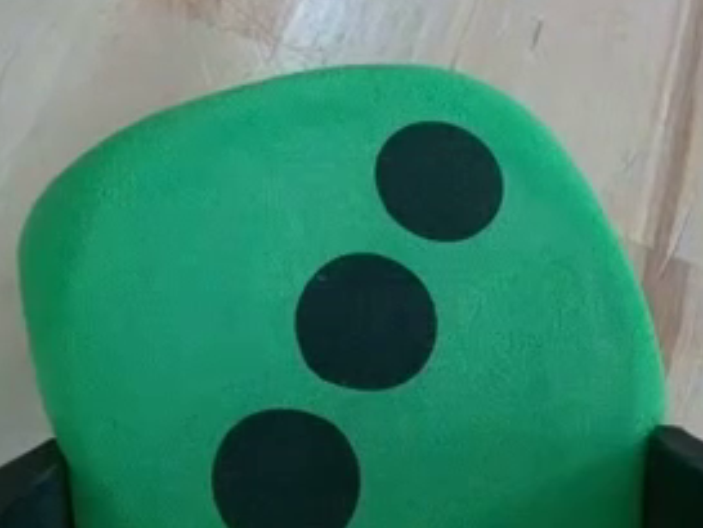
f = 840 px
[request] Camera distance of pixel (495, 302)? Tell me briefly.
[reply] Roughly 10.6 cm.
[request] Distance of pixel (498, 436) from the lens? Tell me briefly.
[reply] About 10.1 cm.
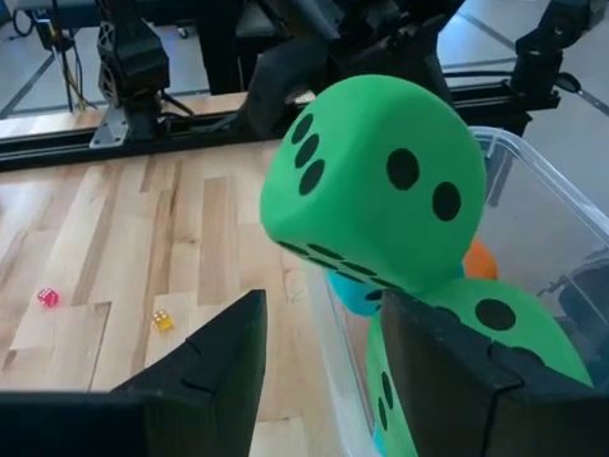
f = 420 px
[request] Camera distance of pixel (228, 416)? Tell me briefly.
[reply] Roughly 6.6 cm.
[request] Distance of pixel (419, 33) from the lens? Tell me briefly.
[reply] About 27.6 cm.
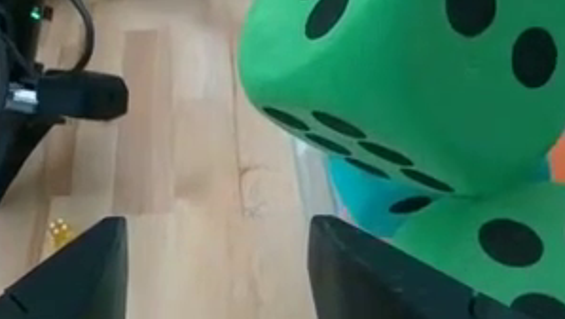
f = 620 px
[request] Camera distance of pixel (431, 23)? Tell me briefly.
[reply] Roughly 16.2 cm.
[request] Distance of pixel (141, 192) from the lens? Tell me briefly.
[reply] About 41.8 cm.
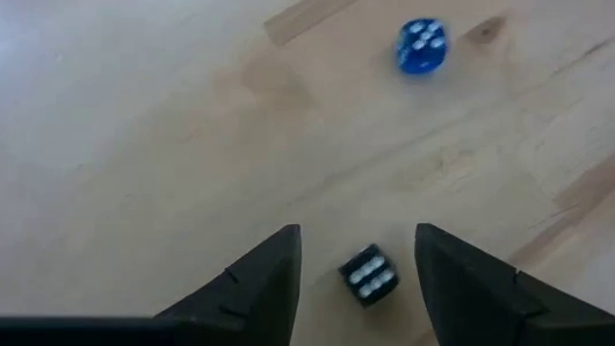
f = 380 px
[request] Camera distance of pixel (244, 262)? Tell me briefly.
[reply] Roughly 8.0 cm.
[request] Distance of pixel (284, 298) from the lens? Tell me briefly.
[reply] About 8.1 cm.
